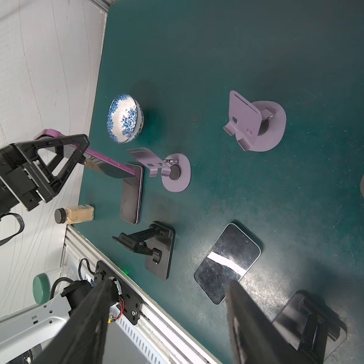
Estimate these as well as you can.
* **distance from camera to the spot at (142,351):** 51.7 cm
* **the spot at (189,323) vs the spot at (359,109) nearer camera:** the spot at (359,109)
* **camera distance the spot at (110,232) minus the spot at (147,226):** 8.2 cm
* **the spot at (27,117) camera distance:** 54.2 cm
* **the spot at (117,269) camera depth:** 57.8 cm
